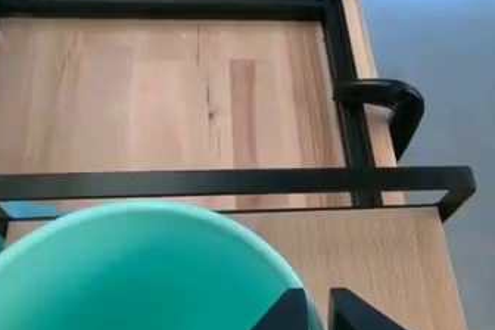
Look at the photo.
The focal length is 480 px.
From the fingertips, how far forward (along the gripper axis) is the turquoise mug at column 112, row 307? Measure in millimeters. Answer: 28 mm
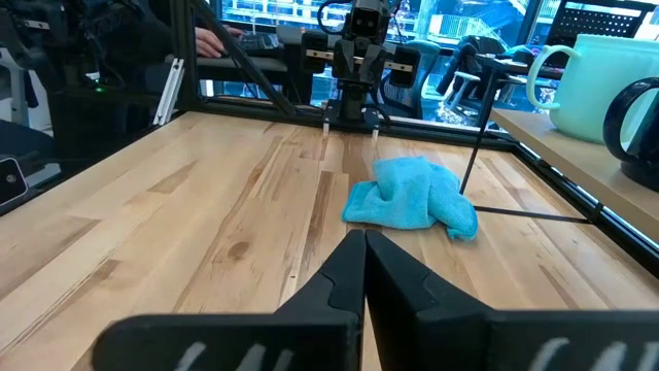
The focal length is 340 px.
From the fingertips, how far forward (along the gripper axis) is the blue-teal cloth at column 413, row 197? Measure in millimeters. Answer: 294 mm
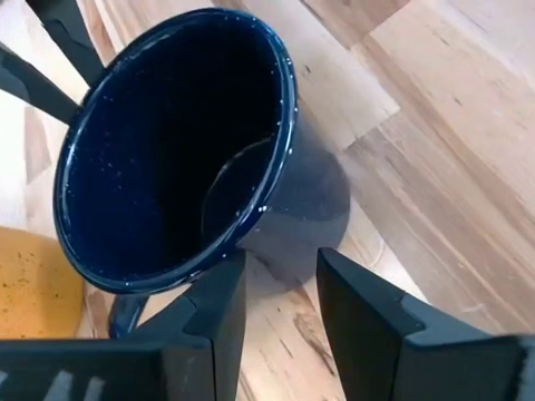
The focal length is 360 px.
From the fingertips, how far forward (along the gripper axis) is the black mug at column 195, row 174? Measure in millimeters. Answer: 88 mm
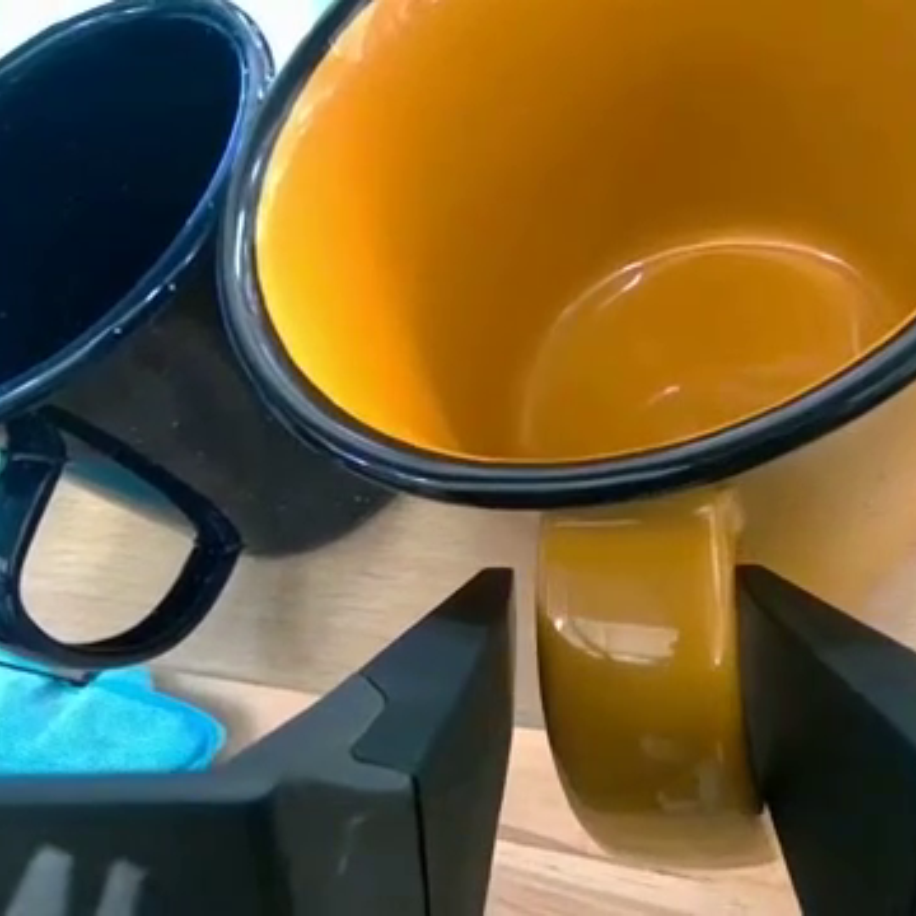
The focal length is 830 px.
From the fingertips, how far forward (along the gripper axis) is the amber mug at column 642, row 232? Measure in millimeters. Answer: 73 mm
